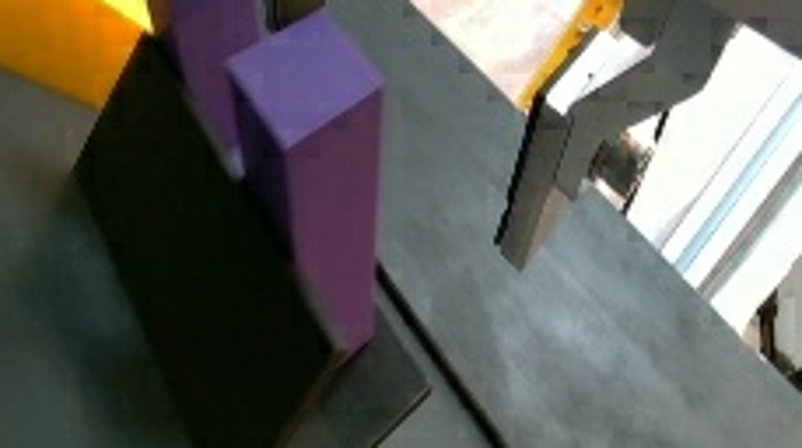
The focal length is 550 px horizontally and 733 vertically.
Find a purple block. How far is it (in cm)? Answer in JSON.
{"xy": [306, 99], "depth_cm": 13.6}
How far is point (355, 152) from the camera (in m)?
0.146
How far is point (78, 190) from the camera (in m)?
0.197
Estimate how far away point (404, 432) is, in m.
0.265
